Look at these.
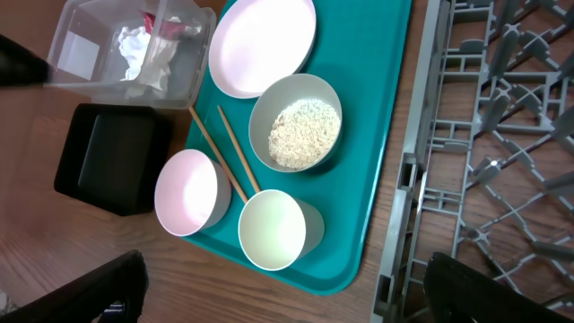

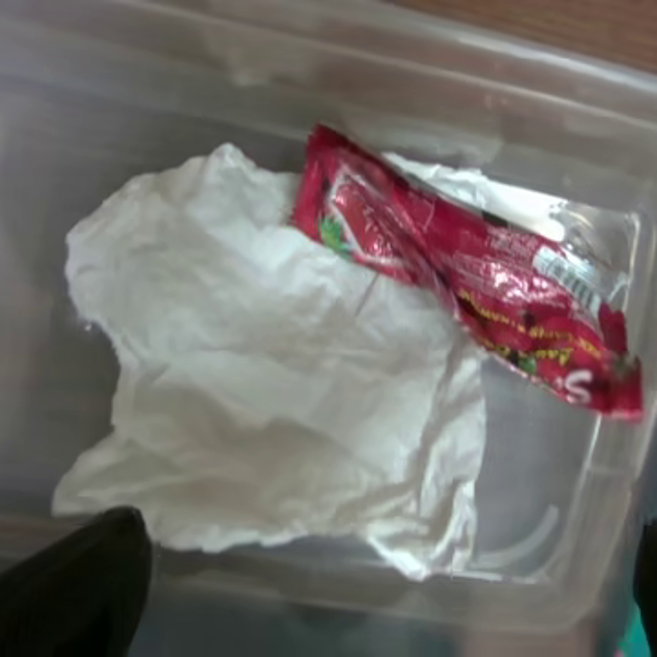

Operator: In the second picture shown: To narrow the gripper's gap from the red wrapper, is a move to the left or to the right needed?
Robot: right
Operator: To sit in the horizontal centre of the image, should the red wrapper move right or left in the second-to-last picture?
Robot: right
